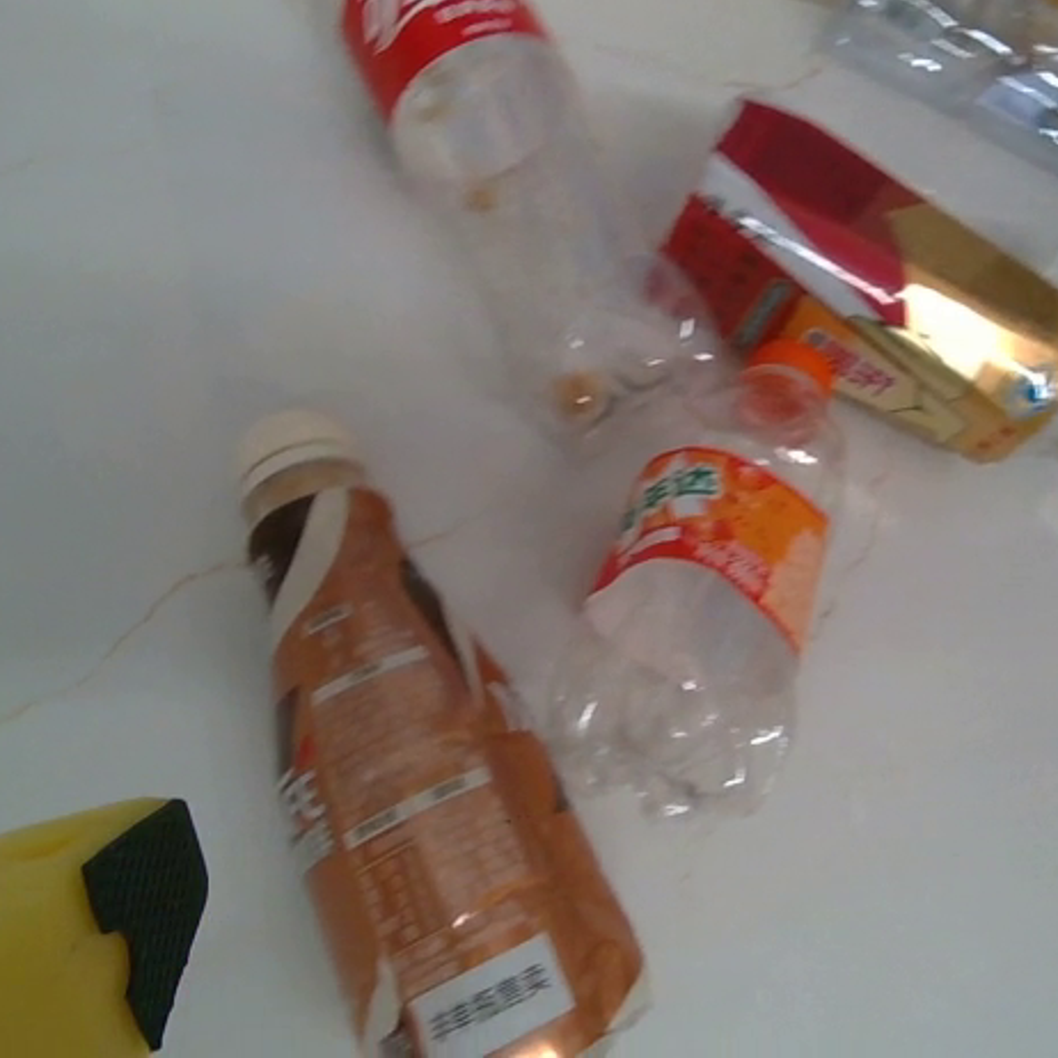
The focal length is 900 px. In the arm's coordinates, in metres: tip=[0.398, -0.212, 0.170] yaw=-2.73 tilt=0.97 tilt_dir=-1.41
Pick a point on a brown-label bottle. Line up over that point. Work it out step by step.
Brown-label bottle: pixel (433, 830)
Where the gripper would land: (489, 901)
Error right in the image ≈ -0.011 m
Error up in the image ≈ 0.013 m
Image right, in the arm's axes = (cos(yaw), sin(yaw)) = (cos(-2.73), sin(-2.73)) = (-0.916, -0.400)
Image up, in the arm's axes = (-sin(yaw), cos(yaw)) = (0.400, -0.916)
Move = error right × image right + error up × image up = -0.011 × (-0.916, -0.400) + 0.013 × (0.400, -0.916) = (0.015, -0.008) m
New position = tip + move = (0.398, -0.212) + (0.015, -0.008) = (0.413, -0.220) m
Length of the move = √(0.015² + (-0.008)²) = 0.017 m
Already lined up (within 0.02 m)? 0.017 < 0.02, so yes
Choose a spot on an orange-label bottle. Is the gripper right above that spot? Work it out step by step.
Orange-label bottle: pixel (699, 578)
Where the gripper would land: (489, 901)
Error right in the image ≈ 0.048 m
Error up in the image ≈ 0.074 m
Image right, in the arm's axes = (cos(yaw), sin(yaw)) = (cos(-2.73), sin(-2.73)) = (-0.916, -0.400)
Image up, in the arm's axes = (-sin(yaw), cos(yaw)) = (0.400, -0.916)
Move = error right × image right + error up × image up = 0.048 × (-0.916, -0.400) + 0.074 × (0.400, -0.916) = (-0.014, -0.087) m
New position = tip + move = (0.398, -0.212) + (-0.014, -0.087) = (0.384, -0.299) m
Length of the move = √((-0.014)² + (-0.087)²) = 0.088 m
Lined up (within 0.02 m)? 0.088 ≥ 0.02, so no
